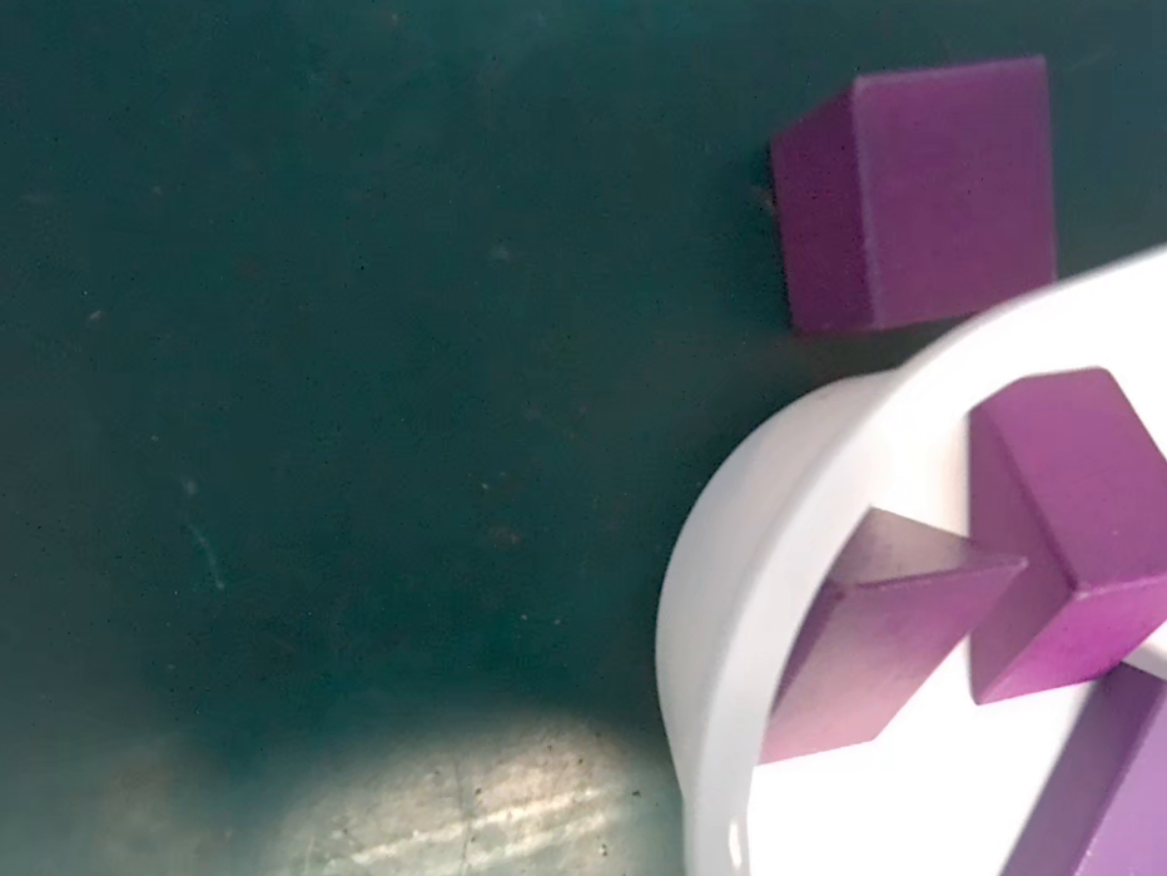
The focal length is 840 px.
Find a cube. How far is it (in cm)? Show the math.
Position in the image: (915, 171)
Endpoints: (779, 212), (1050, 182)
Size in pixels = √((1050 − 779)² + (212 − 182)²) = 273 px
Real size ≈ 3.8 cm
Depth = focal length × real size / size in pixels = 840 × 3.8 / 273 = 11.7 cm
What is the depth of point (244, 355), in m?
0.12
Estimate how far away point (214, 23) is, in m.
0.11
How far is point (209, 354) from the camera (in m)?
0.12
